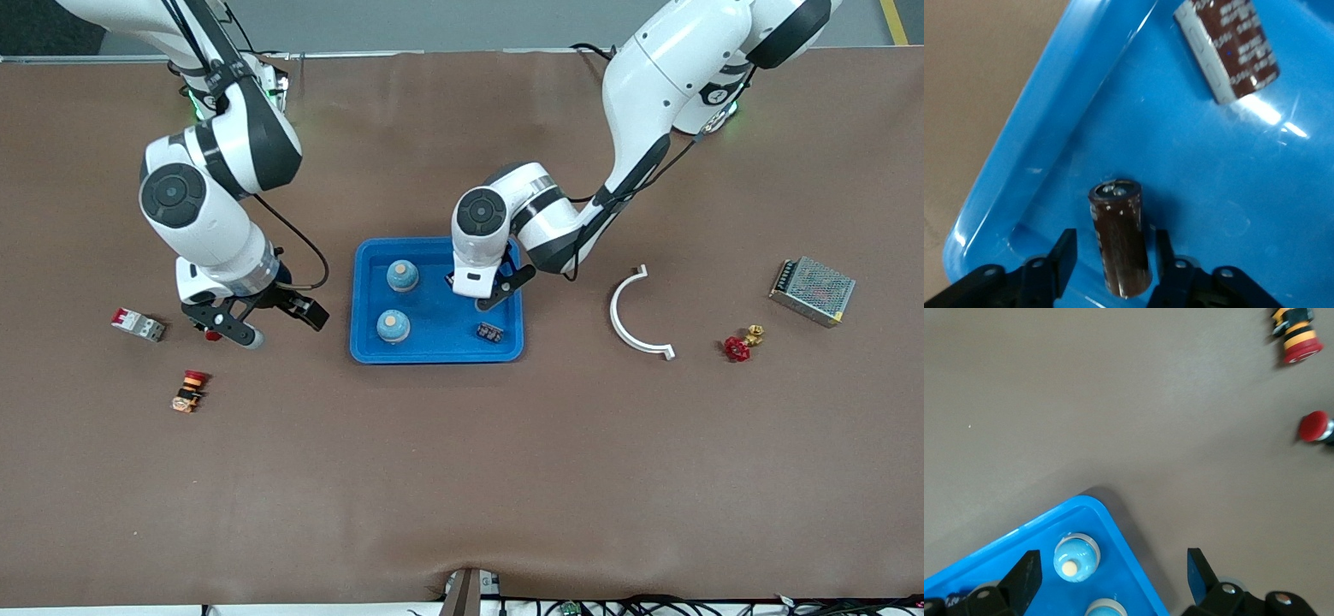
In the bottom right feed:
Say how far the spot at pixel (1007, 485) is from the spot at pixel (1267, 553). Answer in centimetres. 38.3
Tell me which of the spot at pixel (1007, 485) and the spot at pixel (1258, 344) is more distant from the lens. spot at pixel (1007, 485)
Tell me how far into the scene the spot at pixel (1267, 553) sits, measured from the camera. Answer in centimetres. 34.3
